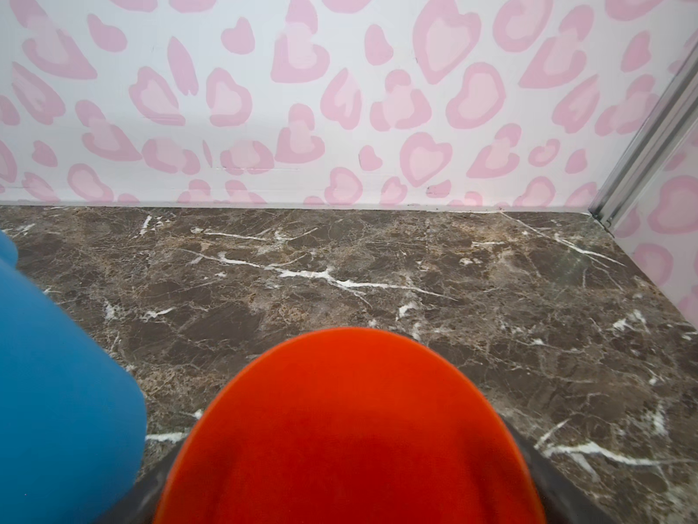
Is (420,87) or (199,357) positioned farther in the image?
(420,87)

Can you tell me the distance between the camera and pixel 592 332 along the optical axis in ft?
0.952

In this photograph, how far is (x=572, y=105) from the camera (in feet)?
1.221

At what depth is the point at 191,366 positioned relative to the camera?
0.259 m

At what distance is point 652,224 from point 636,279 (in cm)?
12.9

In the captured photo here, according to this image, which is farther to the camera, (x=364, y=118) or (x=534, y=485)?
(x=364, y=118)

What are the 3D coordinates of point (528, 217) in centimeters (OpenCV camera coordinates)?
(25.6, -6.0, 41.8)

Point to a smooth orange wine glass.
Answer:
(350, 431)

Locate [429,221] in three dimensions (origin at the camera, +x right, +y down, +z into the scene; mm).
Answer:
(112, -52, 408)

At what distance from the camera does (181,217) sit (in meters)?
0.405

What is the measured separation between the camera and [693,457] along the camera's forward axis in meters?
0.218

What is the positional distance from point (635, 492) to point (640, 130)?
0.410m

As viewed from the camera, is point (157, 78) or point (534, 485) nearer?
point (534, 485)

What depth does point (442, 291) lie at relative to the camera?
1.055 ft

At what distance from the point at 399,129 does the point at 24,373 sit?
0.403 meters

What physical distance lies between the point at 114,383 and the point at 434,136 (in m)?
0.410

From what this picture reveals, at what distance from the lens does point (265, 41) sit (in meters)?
0.331

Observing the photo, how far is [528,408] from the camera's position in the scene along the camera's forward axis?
239mm
